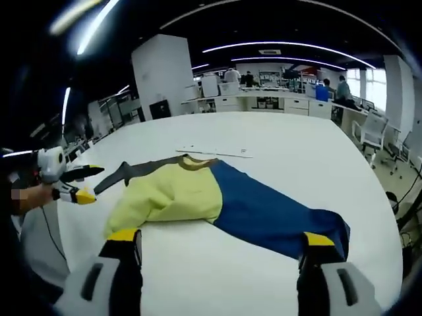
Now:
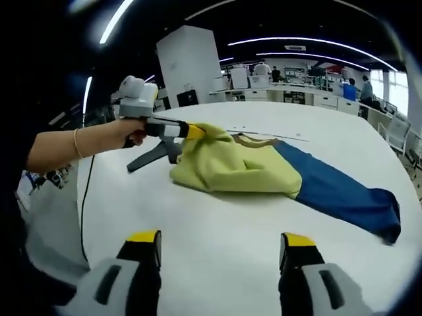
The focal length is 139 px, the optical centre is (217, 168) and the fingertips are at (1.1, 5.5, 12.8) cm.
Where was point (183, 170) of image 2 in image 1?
[126, 199]
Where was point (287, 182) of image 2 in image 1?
[204, 209]
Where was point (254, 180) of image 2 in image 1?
[178, 208]
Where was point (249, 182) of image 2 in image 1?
[173, 210]
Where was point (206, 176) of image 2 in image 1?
[138, 207]
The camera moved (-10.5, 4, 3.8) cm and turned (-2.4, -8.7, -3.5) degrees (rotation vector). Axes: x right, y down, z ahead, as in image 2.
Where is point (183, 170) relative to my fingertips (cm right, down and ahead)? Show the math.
Same point in image 1: (126, 199)
Lens distortion: too large to triangulate
Depth ~ 29.0 cm
Right of the camera ~ -7.4 cm
Down from the camera ~ 0.5 cm
Offset = (right, down, depth) - fingertips = (-7.4, 0.5, 29.0) - (1.1, 5.5, 12.8) = (-8.5, -5.0, 16.2) cm
If I closed now, would that point be between the fingertips? no
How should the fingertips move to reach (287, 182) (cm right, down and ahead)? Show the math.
Same point in image 1: (204, 209)
Lens distortion: too large to triangulate
Depth ~ 20.6 cm
Right of the camera ~ 11.4 cm
Down from the camera ~ 2.4 cm
Offset = (right, down, depth) - fingertips = (11.4, 2.4, 20.6) - (1.1, 5.5, 12.8) = (10.3, -3.1, 7.8) cm
If I closed now, would that point be between the fingertips? no
